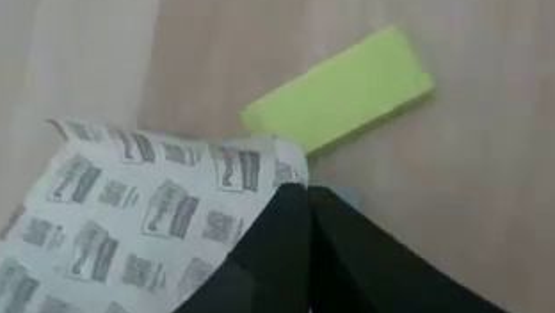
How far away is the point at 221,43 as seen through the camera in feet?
0.531

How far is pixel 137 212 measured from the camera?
12.6 cm

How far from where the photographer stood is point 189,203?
0.126m

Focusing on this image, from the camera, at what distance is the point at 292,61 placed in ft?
0.508

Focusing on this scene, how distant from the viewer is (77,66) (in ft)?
0.580

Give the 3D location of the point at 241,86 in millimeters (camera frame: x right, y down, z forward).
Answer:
(-10, -20, 159)

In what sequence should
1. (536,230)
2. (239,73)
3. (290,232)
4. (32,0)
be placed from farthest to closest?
(32,0) → (239,73) → (536,230) → (290,232)

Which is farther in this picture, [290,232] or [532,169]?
[532,169]

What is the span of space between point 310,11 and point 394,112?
0.037m

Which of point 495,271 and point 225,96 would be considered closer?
point 495,271

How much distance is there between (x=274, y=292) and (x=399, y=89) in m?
0.084

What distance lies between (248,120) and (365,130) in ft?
0.102

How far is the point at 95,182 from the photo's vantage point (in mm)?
129

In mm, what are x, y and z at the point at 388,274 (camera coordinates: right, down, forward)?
(14, 14, 72)

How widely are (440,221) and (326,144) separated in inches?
1.27

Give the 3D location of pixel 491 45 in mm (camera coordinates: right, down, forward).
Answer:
(52, -27, 139)

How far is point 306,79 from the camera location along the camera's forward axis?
14.8 cm

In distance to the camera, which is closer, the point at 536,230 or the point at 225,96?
the point at 536,230

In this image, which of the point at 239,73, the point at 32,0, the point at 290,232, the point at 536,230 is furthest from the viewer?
the point at 32,0

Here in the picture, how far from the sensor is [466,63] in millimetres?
141

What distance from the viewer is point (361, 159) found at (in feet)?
0.479
